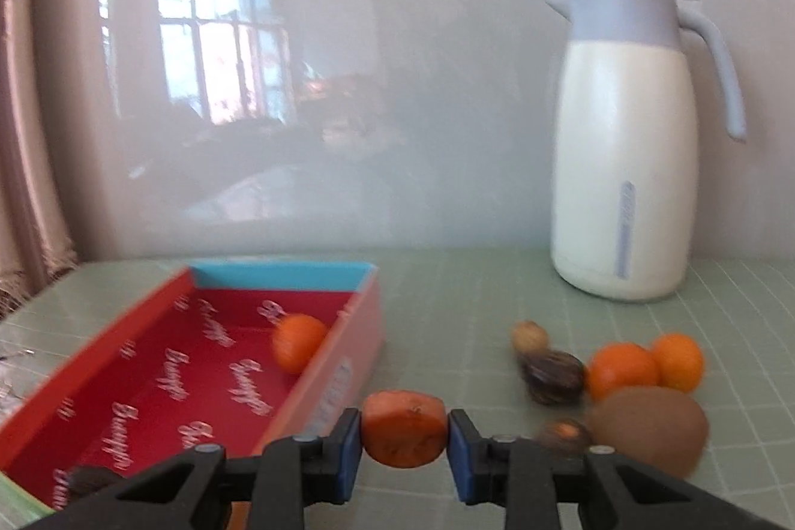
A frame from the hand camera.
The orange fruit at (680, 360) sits 22 centimeters from the camera.
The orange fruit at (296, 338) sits 27 centimeters from the camera.
